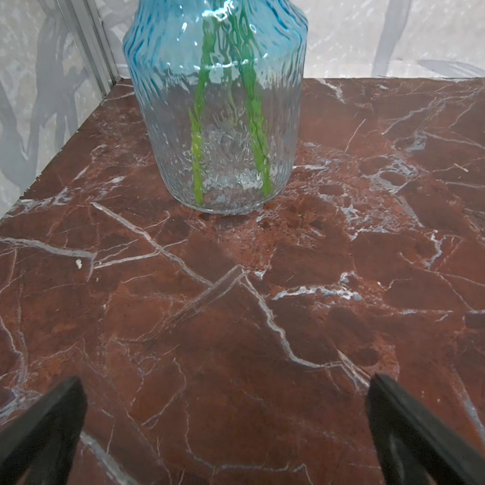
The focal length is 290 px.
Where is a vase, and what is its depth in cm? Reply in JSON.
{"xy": [216, 33], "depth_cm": 15.6}
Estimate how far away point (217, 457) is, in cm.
14.0
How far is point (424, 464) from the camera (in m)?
0.068
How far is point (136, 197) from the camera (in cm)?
26.0
